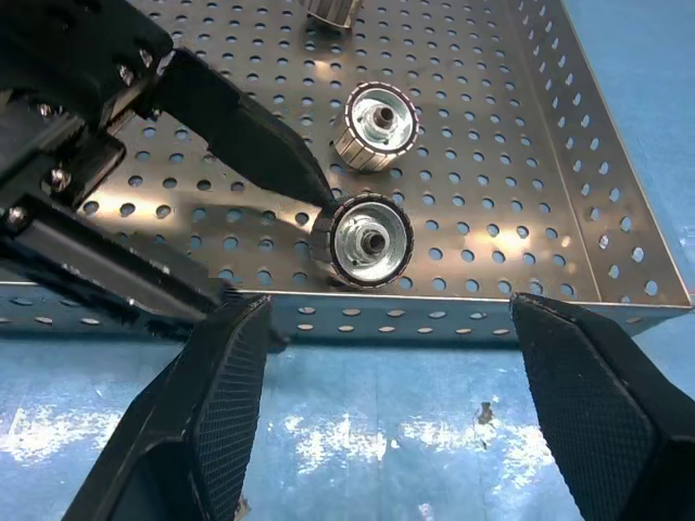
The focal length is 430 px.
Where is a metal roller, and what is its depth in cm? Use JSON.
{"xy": [377, 125], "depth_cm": 20.1}
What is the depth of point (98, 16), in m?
0.111
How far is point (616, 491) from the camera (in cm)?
6.5
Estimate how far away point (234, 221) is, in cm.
19.4
